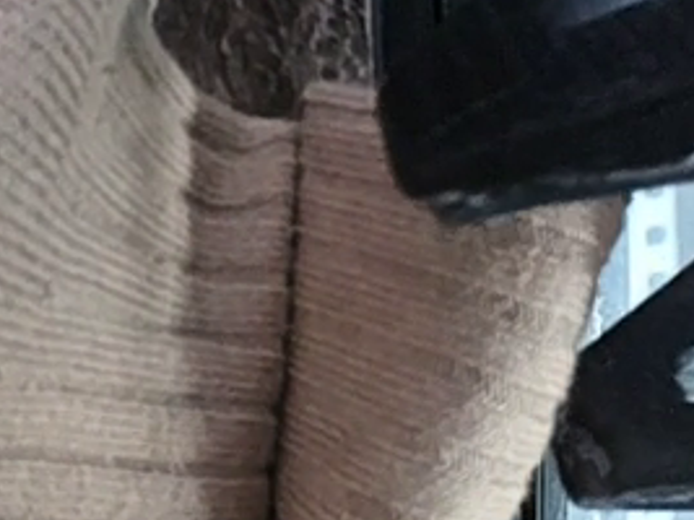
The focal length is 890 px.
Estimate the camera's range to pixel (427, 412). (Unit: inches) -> 3.1 inches.
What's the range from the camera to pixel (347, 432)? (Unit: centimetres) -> 8.1 centimetres.
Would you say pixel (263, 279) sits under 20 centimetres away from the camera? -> Yes.
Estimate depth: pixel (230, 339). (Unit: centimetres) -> 8.6 centimetres.
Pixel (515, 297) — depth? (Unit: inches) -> 3.0 inches.
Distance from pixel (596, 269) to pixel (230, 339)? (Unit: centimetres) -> 3.5 centimetres.
